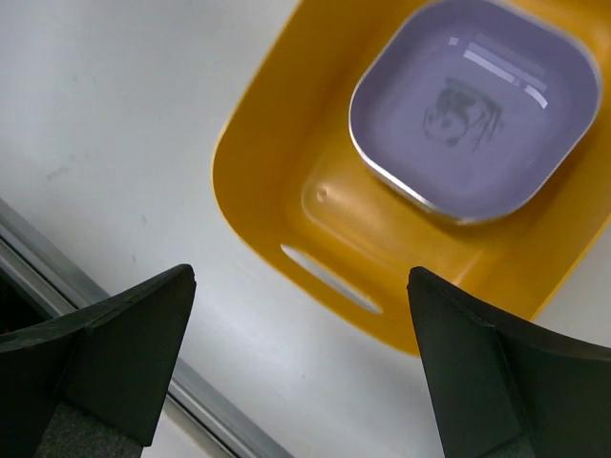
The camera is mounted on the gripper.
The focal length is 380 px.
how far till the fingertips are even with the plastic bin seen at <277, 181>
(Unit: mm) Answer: 153
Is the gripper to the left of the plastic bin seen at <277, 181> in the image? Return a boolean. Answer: false
